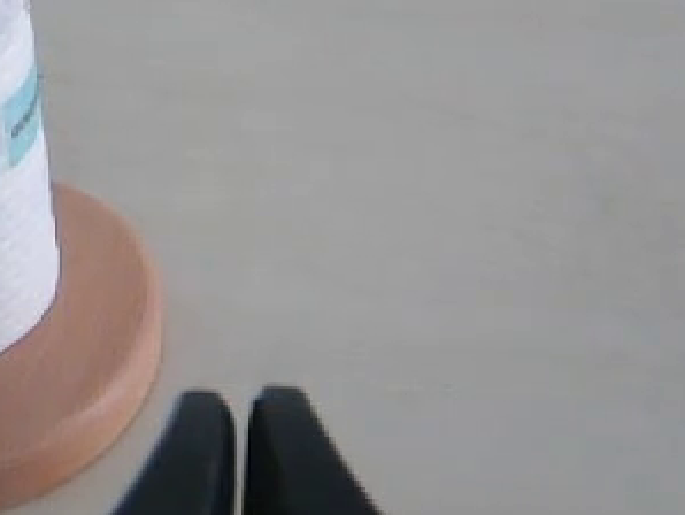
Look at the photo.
Input: Find the depth of the spot at (x=339, y=120). Roughly is fine. Use a full sentence.
Output: In camera coordinates, the spot at (x=339, y=120) has a depth of 45 centimetres.
Input: Could you estimate how far the spot at (x=350, y=65) is from the camera? Roughly is fine. Use a full sentence.
Output: The spot at (x=350, y=65) has a depth from the camera of 48 centimetres.
Input: Tell me which of the spot at (x=428, y=426) and the spot at (x=433, y=224) is more distant from the lens. Use a full sentence.
Output: Measured from the camera, the farther of the spot at (x=428, y=426) and the spot at (x=433, y=224) is the spot at (x=433, y=224).
Input: Estimate the distance from the camera to the spot at (x=90, y=159). Roughly is fine. Use a full sentence.
Output: From the viewpoint of this photo, the spot at (x=90, y=159) is 42 centimetres away.
Input: please estimate depth for the spot at (x=460, y=97)
Roughly is fine. Use a full sentence.
Output: Relative to the camera, the spot at (x=460, y=97) sits at a depth of 47 centimetres.
Input: Compute the depth of the spot at (x=548, y=8) in camera coordinates. Roughly is fine. Tell me briefly.
Output: The depth of the spot at (x=548, y=8) is 53 centimetres.
Input: Measure the spot at (x=460, y=97) to the spot at (x=339, y=120), straight line. Roughly is fine. Use a full sentence.
Output: Measured in 3D, the distance from the spot at (x=460, y=97) to the spot at (x=339, y=120) is 6 centimetres.
